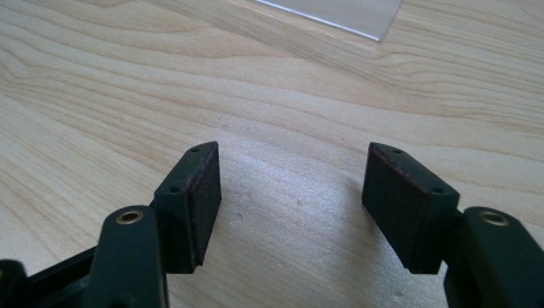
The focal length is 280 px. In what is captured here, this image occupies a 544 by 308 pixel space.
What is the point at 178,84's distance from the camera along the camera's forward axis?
13.4cm

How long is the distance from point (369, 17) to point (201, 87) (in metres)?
0.102

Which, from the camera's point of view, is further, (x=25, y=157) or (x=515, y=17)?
(x=515, y=17)

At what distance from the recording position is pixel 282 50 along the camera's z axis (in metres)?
0.146

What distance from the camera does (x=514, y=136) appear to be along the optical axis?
0.122 metres

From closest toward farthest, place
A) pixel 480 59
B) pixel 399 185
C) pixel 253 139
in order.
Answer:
pixel 399 185
pixel 253 139
pixel 480 59

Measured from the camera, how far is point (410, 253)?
7.1 cm

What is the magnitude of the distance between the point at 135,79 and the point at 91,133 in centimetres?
3.4

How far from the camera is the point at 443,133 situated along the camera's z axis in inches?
4.83

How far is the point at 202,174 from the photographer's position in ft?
0.243

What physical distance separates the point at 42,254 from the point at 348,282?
4.13 inches

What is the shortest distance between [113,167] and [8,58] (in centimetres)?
9.5

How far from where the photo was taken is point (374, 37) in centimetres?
15.2

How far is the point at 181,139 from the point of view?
11.9cm

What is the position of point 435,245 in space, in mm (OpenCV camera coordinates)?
(40, 22, 69)

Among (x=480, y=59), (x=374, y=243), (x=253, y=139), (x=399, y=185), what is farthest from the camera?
(x=480, y=59)

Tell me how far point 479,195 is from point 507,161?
0.023 m

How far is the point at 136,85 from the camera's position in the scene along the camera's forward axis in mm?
133

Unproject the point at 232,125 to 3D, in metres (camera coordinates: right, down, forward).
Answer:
(-0.017, -0.013, 0.123)

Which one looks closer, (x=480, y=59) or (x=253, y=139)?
(x=253, y=139)

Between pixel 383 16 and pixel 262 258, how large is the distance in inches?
5.77

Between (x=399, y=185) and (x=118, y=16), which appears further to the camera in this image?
(x=118, y=16)

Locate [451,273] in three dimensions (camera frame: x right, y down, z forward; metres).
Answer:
(0.042, 0.028, 0.066)
